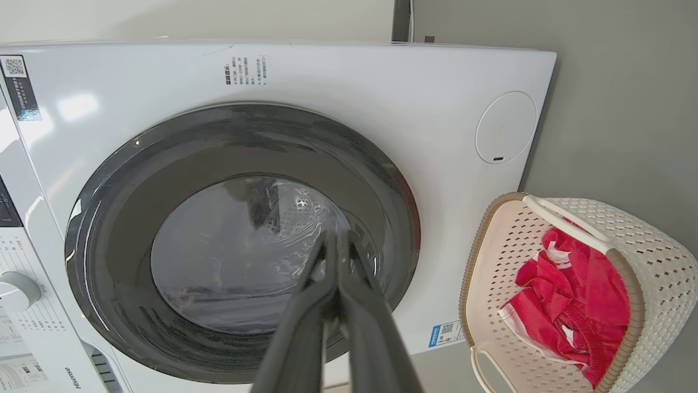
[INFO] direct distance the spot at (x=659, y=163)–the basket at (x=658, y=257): 123mm.
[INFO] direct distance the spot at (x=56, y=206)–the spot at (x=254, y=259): 256mm.
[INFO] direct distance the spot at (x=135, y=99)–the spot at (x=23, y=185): 176mm.
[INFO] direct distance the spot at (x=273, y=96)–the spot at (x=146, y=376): 520mm.
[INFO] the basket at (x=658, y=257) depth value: 318mm.
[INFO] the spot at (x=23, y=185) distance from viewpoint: 362mm.
